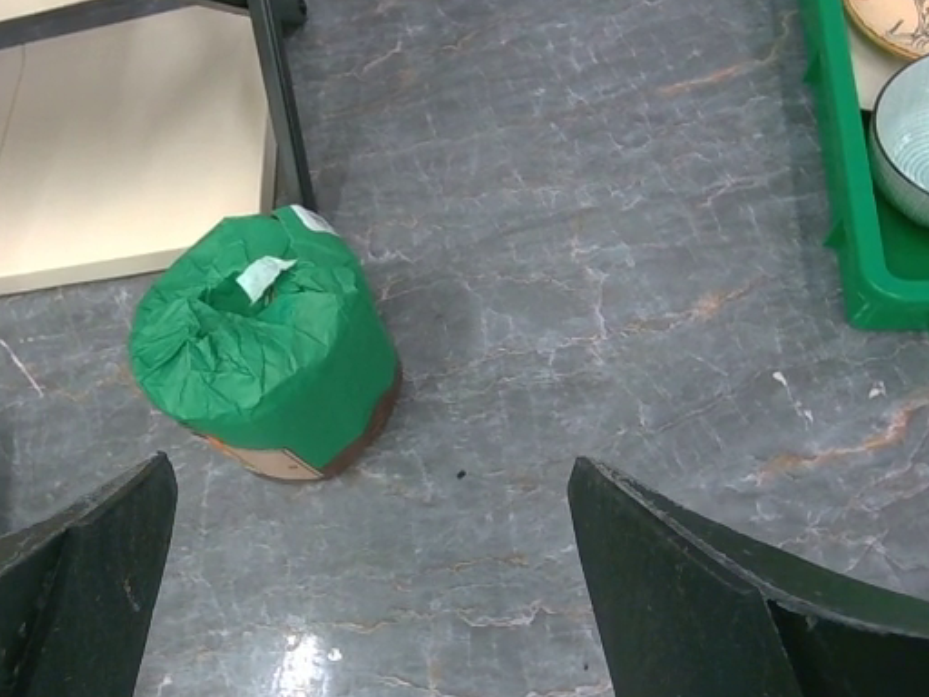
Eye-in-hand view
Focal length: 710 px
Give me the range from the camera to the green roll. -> Along the camera's viewing axis, the green roll is 32.2 cm out.
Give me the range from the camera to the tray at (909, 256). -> Along the camera's viewing axis, the tray is 39.6 cm out.
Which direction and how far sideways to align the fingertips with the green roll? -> The TCP must translate sideways to align with the green roll, by 5.1 cm left.
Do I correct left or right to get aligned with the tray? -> With the gripper as reference, the tray sits to the right.
